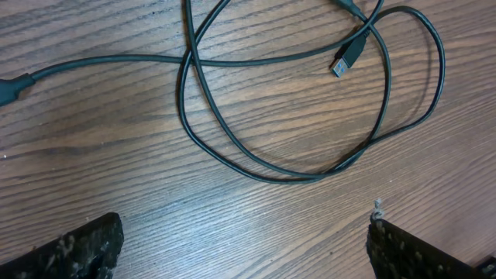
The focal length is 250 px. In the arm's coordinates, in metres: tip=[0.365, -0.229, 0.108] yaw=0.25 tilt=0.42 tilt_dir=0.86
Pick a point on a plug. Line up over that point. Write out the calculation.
Plug: at (14, 85)
Spot straight below the gripper: (197, 151)
Gap right in the picture ≈ -0.109 m
Gap up in the picture ≈ 0.051 m
Picture right, in the arm's axes = (cos(yaw), sin(yaw)) = (cos(0.25), sin(0.25)) = (0.969, 0.247)
Picture up, in the arm's axes = (-sin(yaw), cos(yaw)) = (-0.247, 0.969)
Move = gap right · picture right + gap up · picture up = -0.109 · (0.969, 0.247) + 0.051 · (-0.247, 0.969) = (-0.118, 0.022) m
New position = tip + move = (0.365, -0.229) + (-0.118, 0.022) = (0.247, -0.207) m
Distance to move = √((-0.118)² + 0.022²) = 0.120 m
Lined up before the move (within 0.02 m)? 0.120 ≥ 0.02, so no
